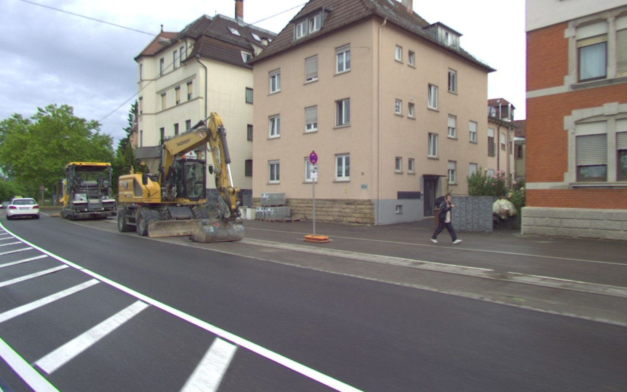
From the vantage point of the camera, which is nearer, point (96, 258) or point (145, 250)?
point (96, 258)

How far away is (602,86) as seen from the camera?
12618 mm

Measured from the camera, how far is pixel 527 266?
30.3 feet

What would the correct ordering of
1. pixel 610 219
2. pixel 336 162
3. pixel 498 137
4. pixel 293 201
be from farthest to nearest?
pixel 498 137 → pixel 293 201 → pixel 336 162 → pixel 610 219

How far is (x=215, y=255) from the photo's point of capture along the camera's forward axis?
11.6 m

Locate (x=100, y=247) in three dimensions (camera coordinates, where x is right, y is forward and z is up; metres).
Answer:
(-7.15, 13.76, -1.69)

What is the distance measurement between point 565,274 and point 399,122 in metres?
13.7

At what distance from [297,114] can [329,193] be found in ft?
17.2

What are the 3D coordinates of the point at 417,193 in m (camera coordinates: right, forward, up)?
(5.68, 21.96, 0.12)

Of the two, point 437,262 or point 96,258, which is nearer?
point 437,262

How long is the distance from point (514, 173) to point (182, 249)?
118 feet

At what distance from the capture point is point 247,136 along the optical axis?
35.5 m

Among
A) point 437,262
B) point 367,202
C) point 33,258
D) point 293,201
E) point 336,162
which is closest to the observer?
point 437,262

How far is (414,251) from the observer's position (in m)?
12.1

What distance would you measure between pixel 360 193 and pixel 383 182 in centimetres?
122

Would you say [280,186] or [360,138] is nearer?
[360,138]

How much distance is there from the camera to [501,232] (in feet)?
54.0

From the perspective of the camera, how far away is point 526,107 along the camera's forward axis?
47.9 ft

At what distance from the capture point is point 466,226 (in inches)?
630

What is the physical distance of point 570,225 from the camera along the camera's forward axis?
13191 millimetres

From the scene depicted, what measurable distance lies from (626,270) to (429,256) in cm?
425

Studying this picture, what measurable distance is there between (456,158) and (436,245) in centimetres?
1345

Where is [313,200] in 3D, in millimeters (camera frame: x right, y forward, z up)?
(30, 22472, -221)
